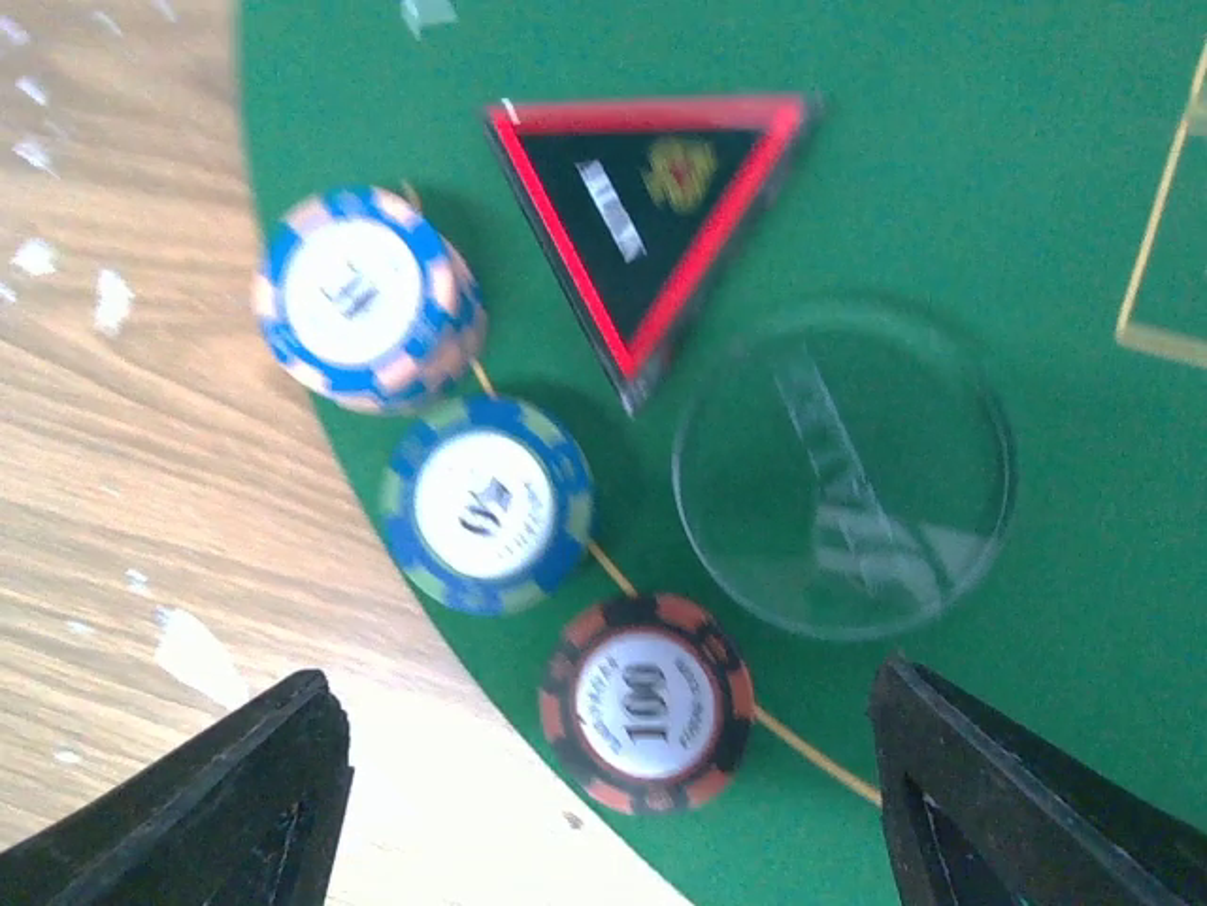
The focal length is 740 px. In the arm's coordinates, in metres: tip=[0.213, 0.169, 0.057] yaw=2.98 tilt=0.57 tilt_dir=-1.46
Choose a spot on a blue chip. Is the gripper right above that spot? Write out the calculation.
Blue chip: at (487, 491)
Going straight down, the gripper lands at: (649, 653)
Gap right in the image ≈ -0.028 m
Gap up in the image ≈ 0.030 m
Image right, in the arm's axes = (cos(yaw), sin(yaw)) = (cos(2.98), sin(2.98)) = (-0.987, 0.161)
Image up, in the arm's axes = (-sin(yaw), cos(yaw)) = (-0.161, -0.987)
Move = gap right * image right + gap up * image up = -0.028 * (-0.987, 0.161) + 0.030 * (-0.161, -0.987) = (0.023, -0.034) m
New position = tip + move = (0.213, 0.169) + (0.023, -0.034) = (0.236, 0.135) m
Distance to move = sqrt(0.023^2 + (-0.034)^2) = 0.041 m
Lined up (within 0.02 m)? 0.041 >= 0.02, so no
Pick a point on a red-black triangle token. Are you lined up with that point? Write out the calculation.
Red-black triangle token: at (634, 189)
Going straight down, the gripper lands at: (649, 653)
Gap right in the image ≈ 0.000 m
Gap up in the image ≈ 0.087 m
Image right, in the arm's axes = (cos(yaw), sin(yaw)) = (cos(2.98), sin(2.98)) = (-0.987, 0.161)
Image up, in the arm's axes = (-sin(yaw), cos(yaw)) = (-0.161, -0.987)
Move = gap right * image right + gap up * image up = 0.000 * (-0.987, 0.161) + 0.087 * (-0.161, -0.987) = (-0.014, -0.086) m
New position = tip + move = (0.213, 0.169) + (-0.014, -0.086) = (0.199, 0.083) m
Distance to move = sqrt((-0.014)^2 + (-0.086)^2) = 0.087 m
Lined up (within 0.02 m)? 0.087 >= 0.02, so no
